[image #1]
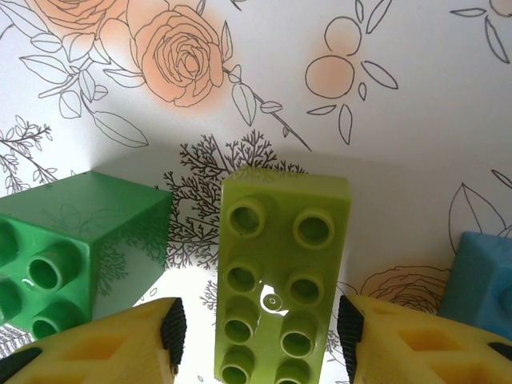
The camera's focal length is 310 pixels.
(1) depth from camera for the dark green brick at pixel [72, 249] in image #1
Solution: 68 millimeters.
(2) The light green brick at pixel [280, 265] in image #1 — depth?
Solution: 80 millimeters.
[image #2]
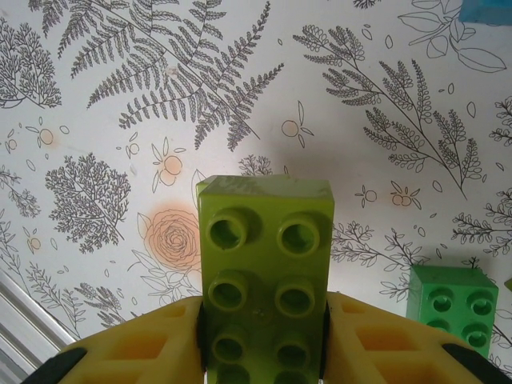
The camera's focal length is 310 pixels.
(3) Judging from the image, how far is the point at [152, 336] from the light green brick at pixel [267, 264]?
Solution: 31 millimeters.
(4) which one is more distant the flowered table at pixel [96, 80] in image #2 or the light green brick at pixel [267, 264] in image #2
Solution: The flowered table.
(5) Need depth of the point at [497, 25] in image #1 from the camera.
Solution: 72 millimeters.
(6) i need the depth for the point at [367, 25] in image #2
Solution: 139 millimeters.
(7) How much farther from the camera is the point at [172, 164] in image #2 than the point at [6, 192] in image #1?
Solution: 54 millimeters.
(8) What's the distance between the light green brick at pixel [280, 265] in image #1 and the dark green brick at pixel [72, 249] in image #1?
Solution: 48 millimeters.
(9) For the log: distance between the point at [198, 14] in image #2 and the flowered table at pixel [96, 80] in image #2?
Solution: 67 millimeters.
